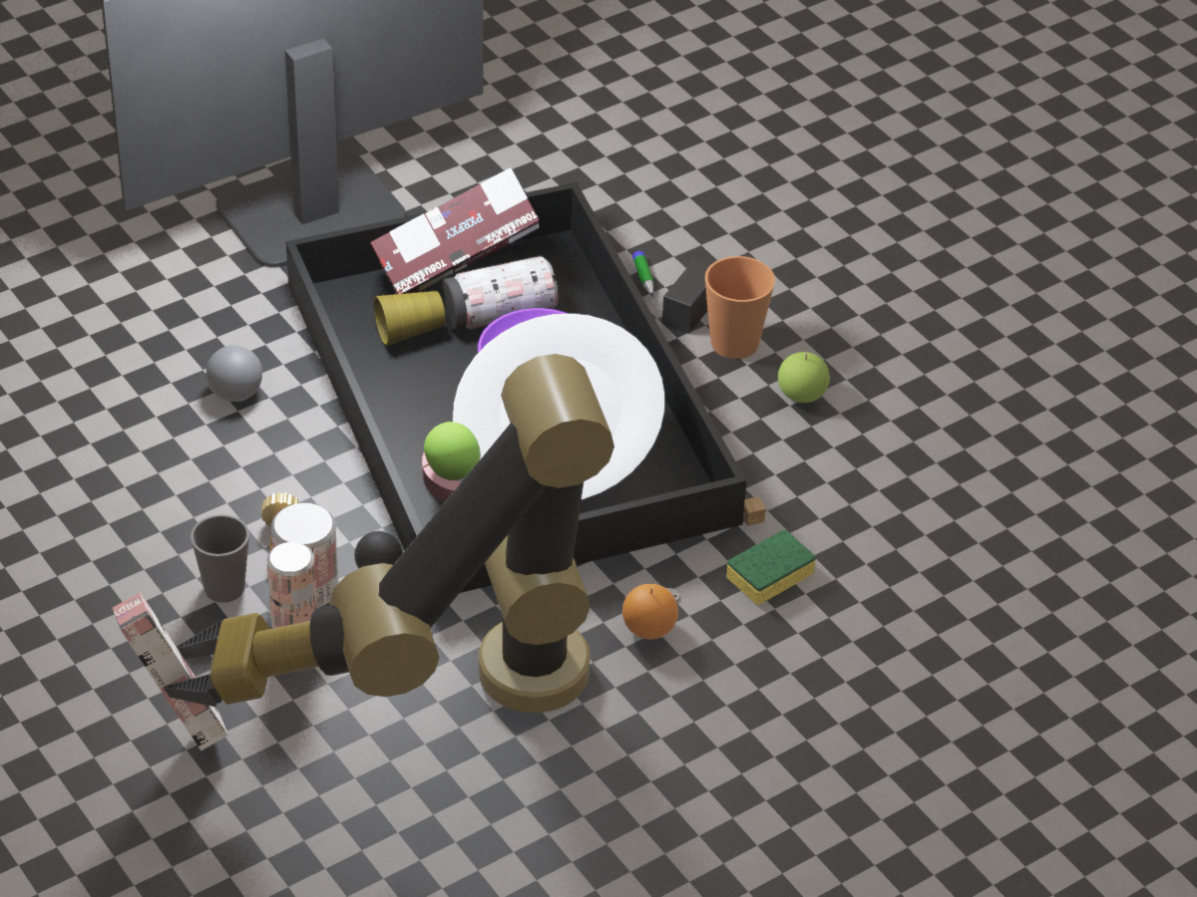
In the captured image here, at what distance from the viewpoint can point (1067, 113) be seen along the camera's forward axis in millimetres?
4126

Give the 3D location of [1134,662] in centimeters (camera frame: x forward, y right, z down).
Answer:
(336.3, 62.2, 24.8)

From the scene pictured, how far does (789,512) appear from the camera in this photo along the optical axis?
352.5cm

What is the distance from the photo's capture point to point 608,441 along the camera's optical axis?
119.01 inches

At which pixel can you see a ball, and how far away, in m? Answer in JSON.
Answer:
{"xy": [233, 373], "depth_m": 3.590}

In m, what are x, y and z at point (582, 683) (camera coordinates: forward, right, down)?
(3.287, -0.019, 0.266)

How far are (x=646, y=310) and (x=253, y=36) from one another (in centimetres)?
60.6

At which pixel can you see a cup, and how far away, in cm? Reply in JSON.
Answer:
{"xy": [407, 315], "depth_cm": 368.4}

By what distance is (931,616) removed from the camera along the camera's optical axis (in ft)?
11.18

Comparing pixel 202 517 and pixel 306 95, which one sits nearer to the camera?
pixel 202 517

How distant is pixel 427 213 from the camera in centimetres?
371.9

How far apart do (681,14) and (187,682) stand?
1562 mm

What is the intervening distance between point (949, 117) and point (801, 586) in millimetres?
961

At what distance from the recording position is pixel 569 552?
3158 mm

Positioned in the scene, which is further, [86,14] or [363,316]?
[86,14]

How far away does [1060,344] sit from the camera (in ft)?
12.35

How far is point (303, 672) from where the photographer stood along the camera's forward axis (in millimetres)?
3314

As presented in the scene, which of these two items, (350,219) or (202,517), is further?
(350,219)

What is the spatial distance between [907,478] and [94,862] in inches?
43.66
